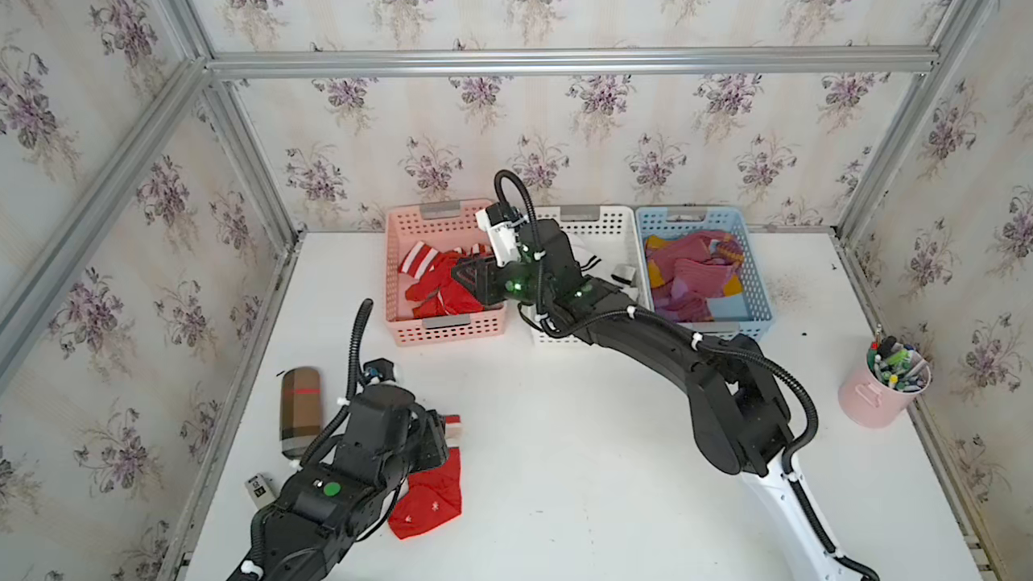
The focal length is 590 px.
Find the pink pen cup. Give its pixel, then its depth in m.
(877, 393), 0.877 m
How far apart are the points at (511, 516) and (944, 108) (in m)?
0.960
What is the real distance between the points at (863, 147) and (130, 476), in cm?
132.1
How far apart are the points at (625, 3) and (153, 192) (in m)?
0.767
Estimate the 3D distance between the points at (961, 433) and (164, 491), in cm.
123.2
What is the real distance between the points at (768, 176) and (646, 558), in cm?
75.9
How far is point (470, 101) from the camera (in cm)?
104.7
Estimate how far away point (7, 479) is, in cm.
62.1
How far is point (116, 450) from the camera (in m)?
0.782
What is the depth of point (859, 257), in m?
1.237
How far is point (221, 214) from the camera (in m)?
1.028
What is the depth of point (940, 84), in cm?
97.8
